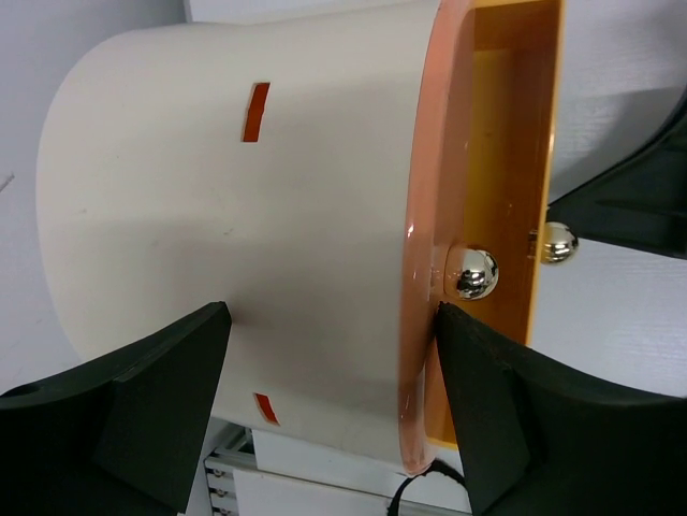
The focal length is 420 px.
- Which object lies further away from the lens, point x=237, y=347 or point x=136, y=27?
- The farther one is point x=136, y=27.
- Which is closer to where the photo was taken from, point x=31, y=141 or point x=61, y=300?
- Point x=61, y=300 is closer.
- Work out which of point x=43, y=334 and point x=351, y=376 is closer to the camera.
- Going with point x=351, y=376.
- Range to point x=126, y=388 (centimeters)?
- Looks like 8.2 centimetres.
